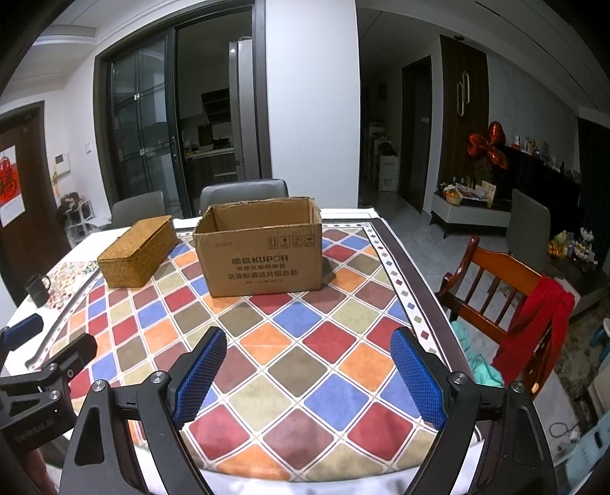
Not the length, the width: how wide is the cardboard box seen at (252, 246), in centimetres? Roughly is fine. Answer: 22
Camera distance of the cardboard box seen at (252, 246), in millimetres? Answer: 398
